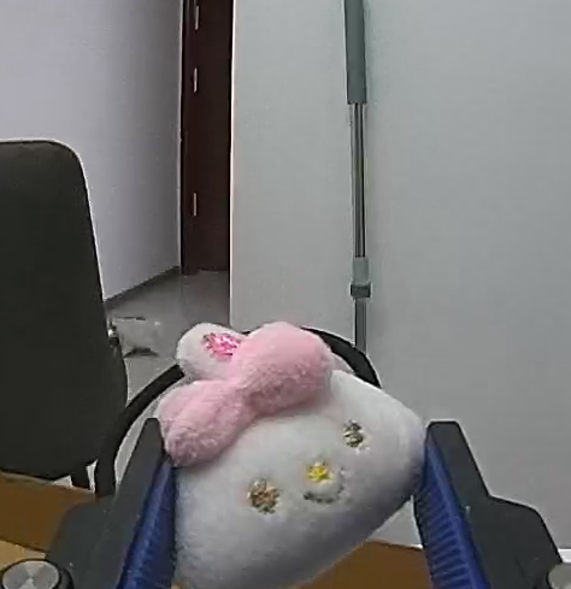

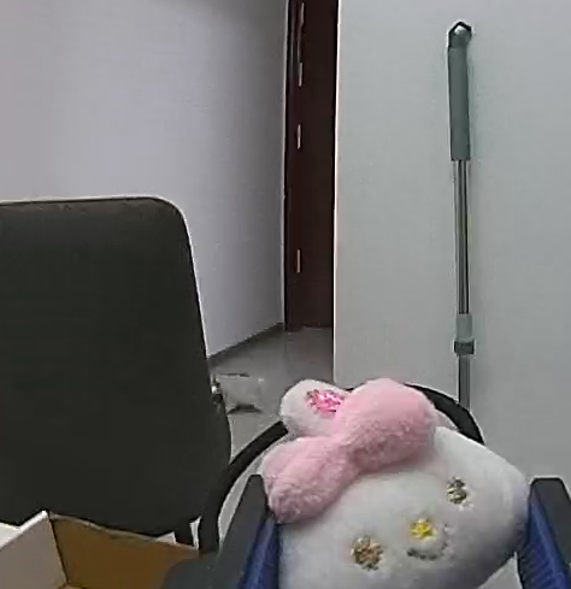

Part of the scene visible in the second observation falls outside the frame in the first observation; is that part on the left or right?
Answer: left
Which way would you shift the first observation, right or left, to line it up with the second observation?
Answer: right
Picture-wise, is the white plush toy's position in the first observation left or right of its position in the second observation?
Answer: left
